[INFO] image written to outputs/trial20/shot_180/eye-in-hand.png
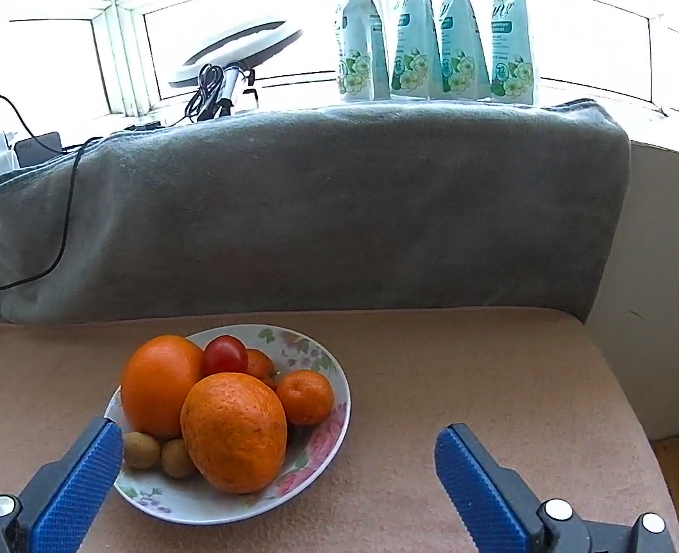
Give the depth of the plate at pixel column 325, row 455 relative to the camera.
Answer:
Approximately 21.0 centimeters
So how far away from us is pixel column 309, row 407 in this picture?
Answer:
Approximately 22.9 centimeters
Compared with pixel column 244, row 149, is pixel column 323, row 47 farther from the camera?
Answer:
Yes
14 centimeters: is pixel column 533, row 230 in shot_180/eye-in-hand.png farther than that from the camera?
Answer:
Yes
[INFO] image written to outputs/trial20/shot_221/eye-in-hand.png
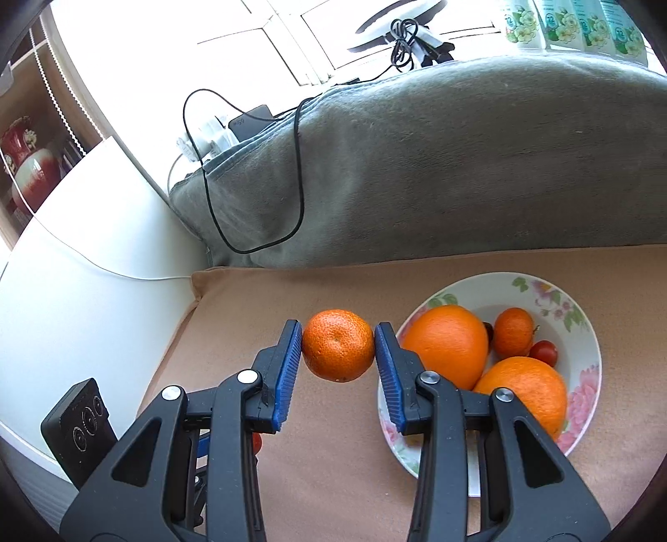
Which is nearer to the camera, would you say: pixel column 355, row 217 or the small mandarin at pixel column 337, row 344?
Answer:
The small mandarin at pixel column 337, row 344
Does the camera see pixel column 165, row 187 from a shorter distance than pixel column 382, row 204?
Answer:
No
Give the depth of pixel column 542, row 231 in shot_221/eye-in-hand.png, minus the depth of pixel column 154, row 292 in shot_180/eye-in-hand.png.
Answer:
-16.4 centimeters
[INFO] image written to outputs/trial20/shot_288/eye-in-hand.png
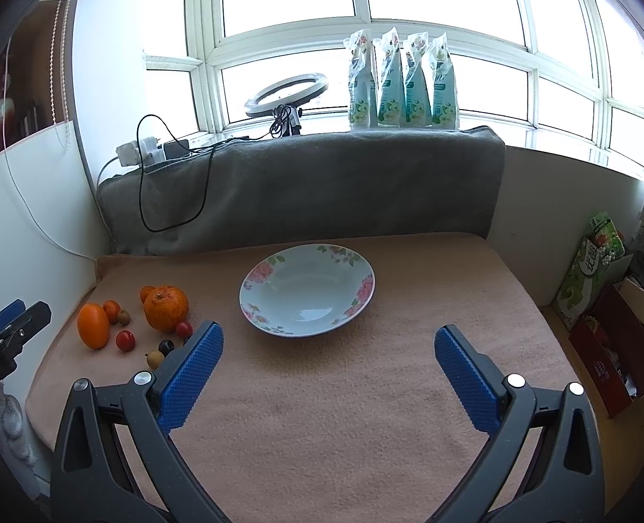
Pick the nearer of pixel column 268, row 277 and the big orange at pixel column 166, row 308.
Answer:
The big orange at pixel column 166, row 308
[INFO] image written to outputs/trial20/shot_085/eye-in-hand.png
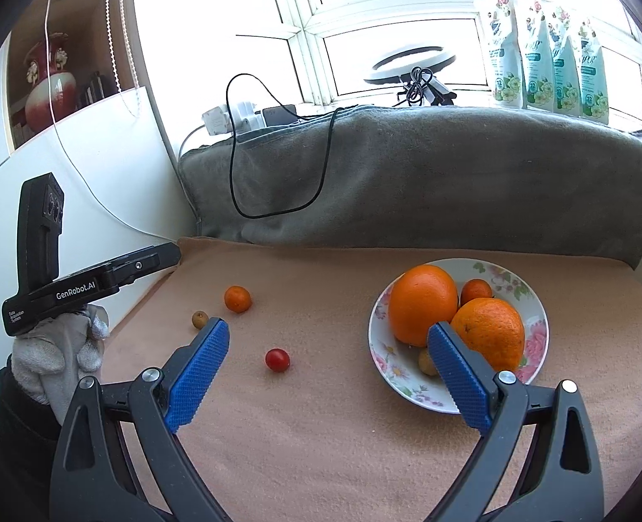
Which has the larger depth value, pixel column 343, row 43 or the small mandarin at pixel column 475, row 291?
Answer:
Pixel column 343, row 43
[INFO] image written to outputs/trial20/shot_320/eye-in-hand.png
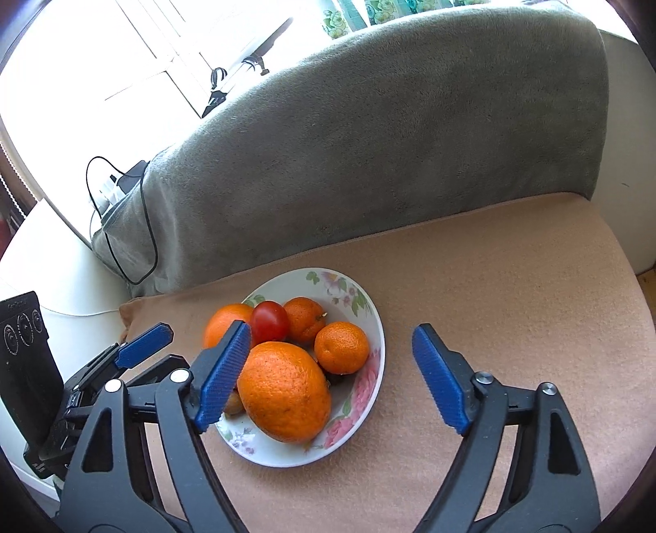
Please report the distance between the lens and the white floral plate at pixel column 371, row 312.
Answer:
Approximately 17.5 centimeters
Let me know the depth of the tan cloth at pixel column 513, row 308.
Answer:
Approximately 14.7 centimeters
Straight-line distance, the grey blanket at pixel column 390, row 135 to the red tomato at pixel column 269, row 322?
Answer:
Approximately 16.1 centimeters
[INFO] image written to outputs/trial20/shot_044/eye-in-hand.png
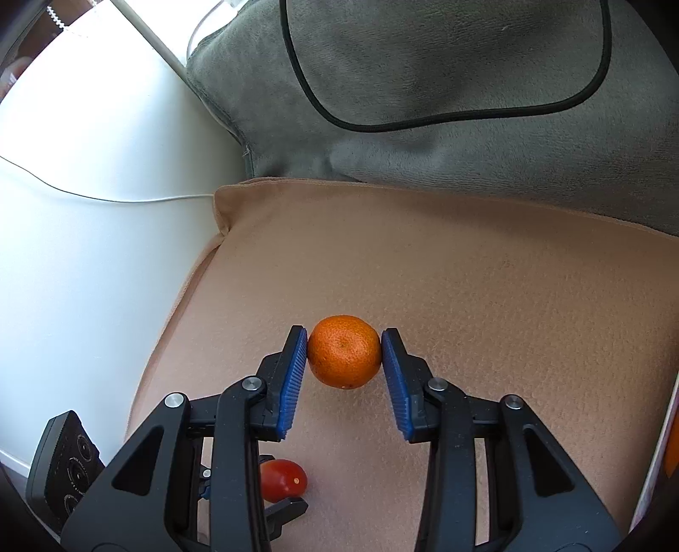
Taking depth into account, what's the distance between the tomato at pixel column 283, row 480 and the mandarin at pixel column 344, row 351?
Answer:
Approximately 8.8 centimeters
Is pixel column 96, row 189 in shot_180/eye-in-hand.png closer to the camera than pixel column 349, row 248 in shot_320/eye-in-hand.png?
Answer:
No
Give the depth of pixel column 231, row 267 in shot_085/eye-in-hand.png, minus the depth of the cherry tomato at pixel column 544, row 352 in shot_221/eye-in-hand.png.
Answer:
29.7 centimeters
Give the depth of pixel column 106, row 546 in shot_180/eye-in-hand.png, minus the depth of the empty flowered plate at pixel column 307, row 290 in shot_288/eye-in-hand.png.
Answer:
-18.5 centimeters
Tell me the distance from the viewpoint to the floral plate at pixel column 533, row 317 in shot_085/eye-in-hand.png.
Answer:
Approximately 17.8 centimeters
